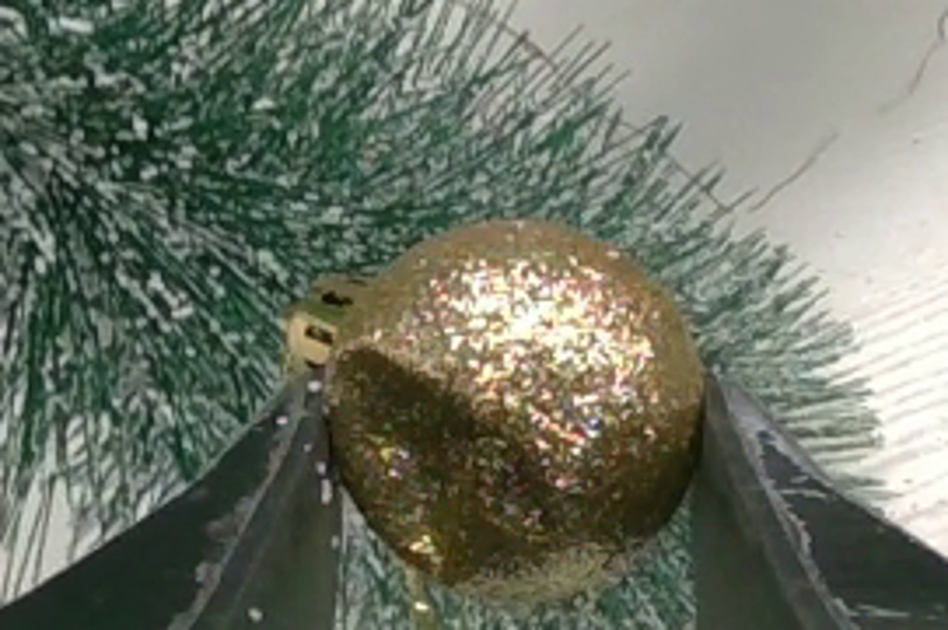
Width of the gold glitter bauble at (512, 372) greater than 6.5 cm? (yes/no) No.
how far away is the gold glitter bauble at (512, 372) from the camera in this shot ~12.8 cm.
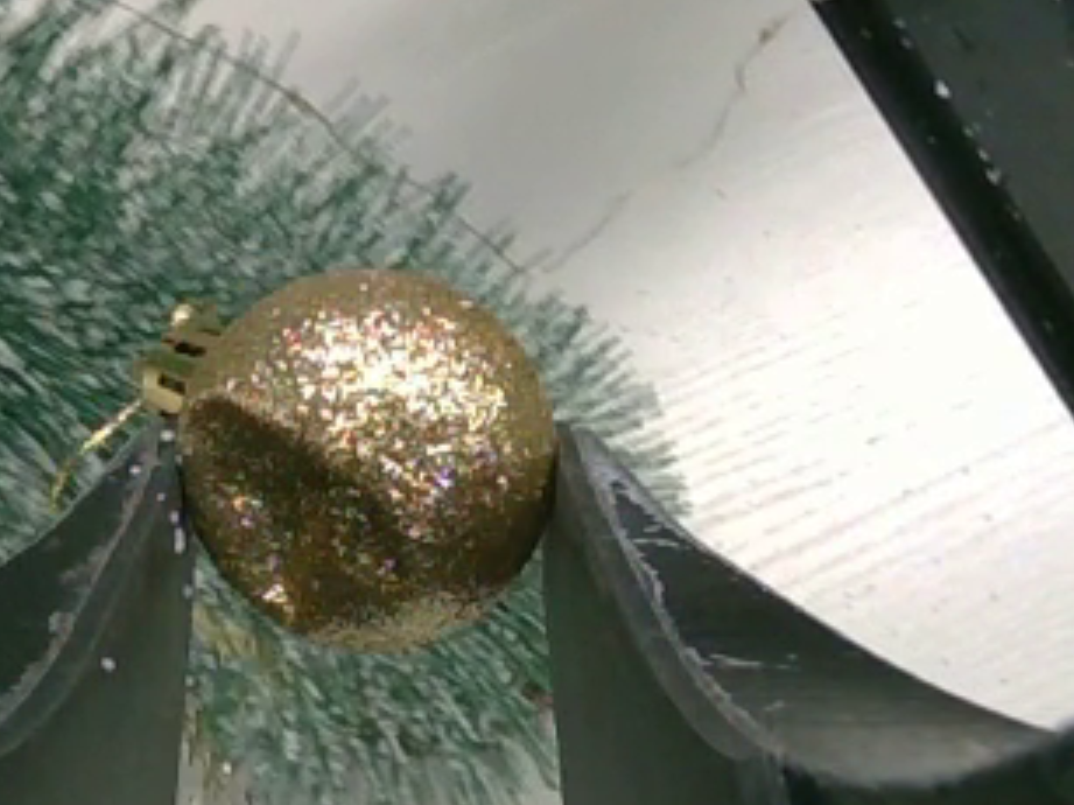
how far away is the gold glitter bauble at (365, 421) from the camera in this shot ~12.8 cm.
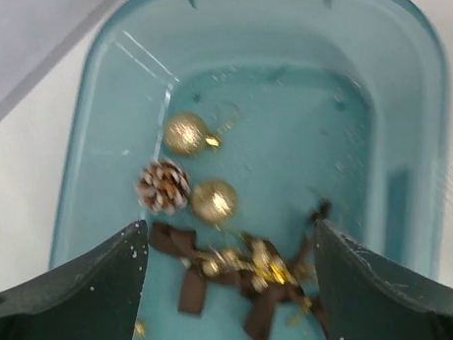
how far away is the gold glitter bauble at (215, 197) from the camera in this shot ~30.3 cm.
